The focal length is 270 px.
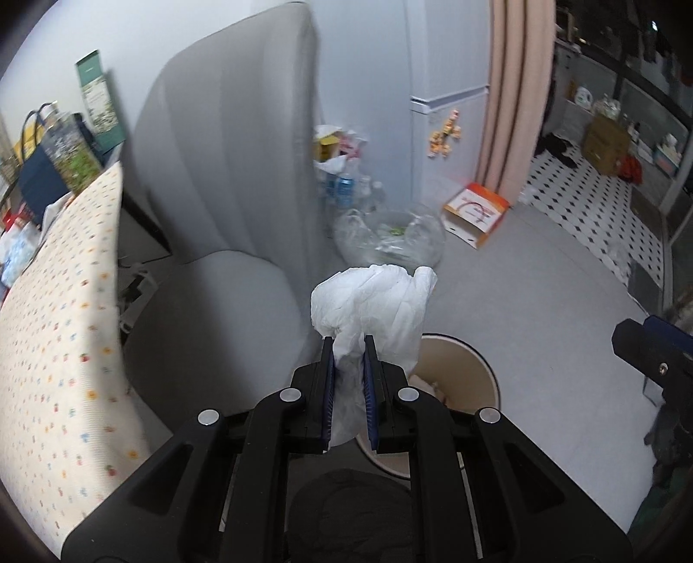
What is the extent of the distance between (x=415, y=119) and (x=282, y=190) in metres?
0.614

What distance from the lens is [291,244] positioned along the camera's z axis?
334mm

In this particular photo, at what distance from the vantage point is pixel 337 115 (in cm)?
92.4

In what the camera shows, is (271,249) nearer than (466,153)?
Yes

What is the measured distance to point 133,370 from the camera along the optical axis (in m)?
0.419

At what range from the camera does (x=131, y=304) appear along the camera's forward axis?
0.783m

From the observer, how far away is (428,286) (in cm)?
13.8

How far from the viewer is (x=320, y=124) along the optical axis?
3.330ft

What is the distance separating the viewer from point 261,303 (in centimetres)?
47.7

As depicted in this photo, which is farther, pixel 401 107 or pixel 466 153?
pixel 466 153

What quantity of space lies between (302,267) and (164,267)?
88.7cm

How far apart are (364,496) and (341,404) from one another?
8.94 inches

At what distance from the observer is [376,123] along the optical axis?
0.803m

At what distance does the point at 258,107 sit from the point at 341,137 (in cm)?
74.5

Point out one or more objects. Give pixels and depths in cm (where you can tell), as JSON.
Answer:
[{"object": "round cream bin", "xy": [477, 360], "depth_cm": 38.7}, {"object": "crumpled white plastic wad", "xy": [373, 299], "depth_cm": 14.1}, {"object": "dotted cloth", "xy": [65, 325]}]

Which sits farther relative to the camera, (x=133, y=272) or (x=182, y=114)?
(x=133, y=272)

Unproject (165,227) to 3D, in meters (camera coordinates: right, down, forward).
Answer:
(-0.415, -0.115, 0.502)

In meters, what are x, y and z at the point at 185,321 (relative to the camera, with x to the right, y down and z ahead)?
(-0.329, 0.092, 0.471)
